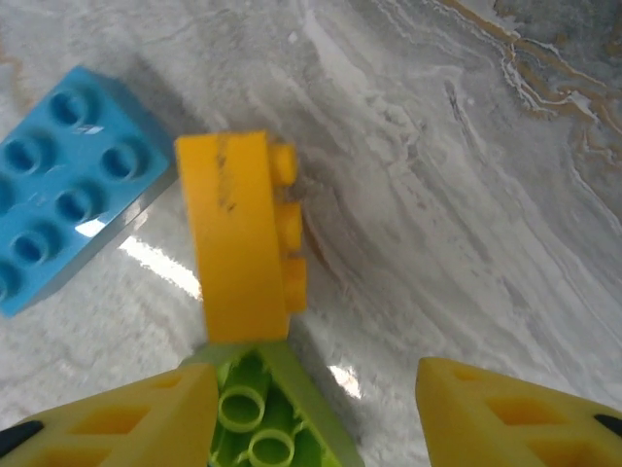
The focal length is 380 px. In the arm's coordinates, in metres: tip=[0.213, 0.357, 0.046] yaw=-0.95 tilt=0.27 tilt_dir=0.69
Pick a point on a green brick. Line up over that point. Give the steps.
Green brick: at (258, 418)
Going straight down, the gripper lands at: (317, 328)
Offset right in the image ~ -0.017 m
Offset up in the image ~ -0.017 m
Image right, in the arm's axes = (cos(yaw), sin(yaw)) = (cos(-0.95), sin(-0.95)) = (0.582, -0.813)
Image up, in the arm's axes = (-sin(yaw), cos(yaw)) = (0.813, 0.582)
Move = offset right * image right + offset up * image up = -0.017 * (0.582, -0.813) + (-0.017) * (0.813, 0.582) = (-0.024, 0.004) m
New position = tip + move = (0.213, 0.357) + (-0.024, 0.004) = (0.189, 0.361) m
Length of the move = sqrt((-0.024)**2 + 0.004**2) = 0.024 m
Lined up already (within 0.02 m)? 0.024 >= 0.02, so no
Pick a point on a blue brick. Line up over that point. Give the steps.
Blue brick: at (58, 185)
Going straight down, the gripper lands at: (317, 328)
Offset right in the image ~ -0.063 m
Offset up in the image ~ 0.049 m
Image right, in the arm's axes = (cos(yaw), sin(yaw)) = (cos(-0.95), sin(-0.95)) = (0.582, -0.813)
Image up, in the arm's axes = (-sin(yaw), cos(yaw)) = (0.813, 0.582)
Move = offset right * image right + offset up * image up = -0.063 * (0.582, -0.813) + 0.049 * (0.813, 0.582) = (0.003, 0.080) m
New position = tip + move = (0.213, 0.357) + (0.003, 0.080) = (0.216, 0.437) m
Length of the move = sqrt(0.003**2 + 0.080**2) = 0.080 m
Lined up already (within 0.02 m)? 0.080 >= 0.02, so no
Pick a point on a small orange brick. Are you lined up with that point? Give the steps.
Small orange brick: at (243, 238)
Going straight down, the gripper lands at: (317, 328)
Offset right in the image ~ -0.016 m
Offset up in the image ~ 0.036 m
Image right, in the arm's axes = (cos(yaw), sin(yaw)) = (cos(-0.95), sin(-0.95)) = (0.582, -0.813)
Image up, in the arm's axes = (-sin(yaw), cos(yaw)) = (0.813, 0.582)
Move = offset right * image right + offset up * image up = -0.016 * (0.582, -0.813) + 0.036 * (0.813, 0.582) = (0.020, 0.034) m
New position = tip + move = (0.213, 0.357) + (0.020, 0.034) = (0.233, 0.391) m
Length of the move = sqrt(0.020**2 + 0.034**2) = 0.039 m
Lined up (within 0.02 m)? 0.039 >= 0.02, so no
